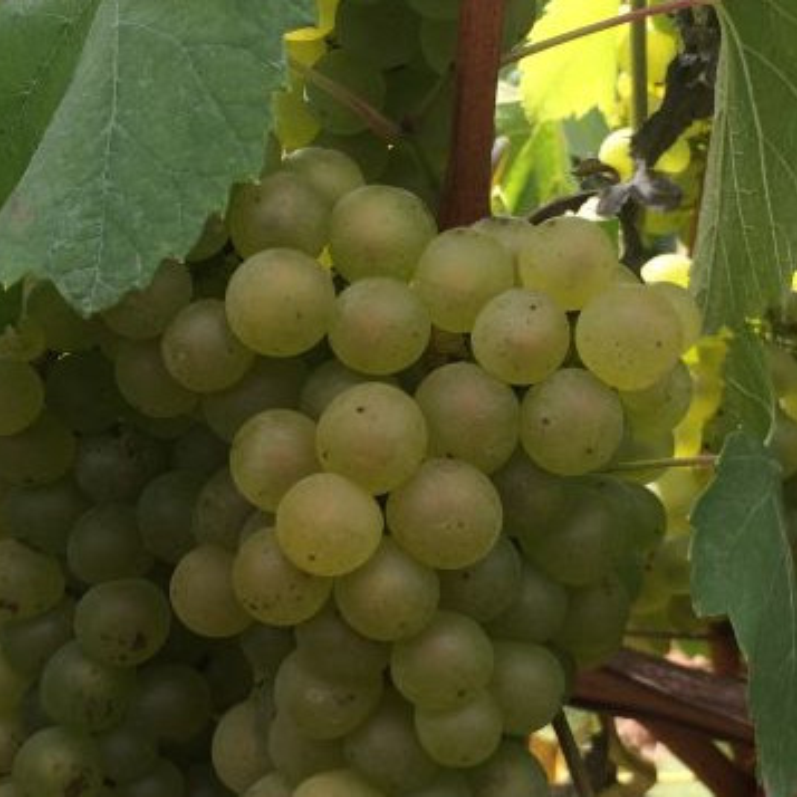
The green grape at [628, 335] is at a depth of thirty-three centimetres.
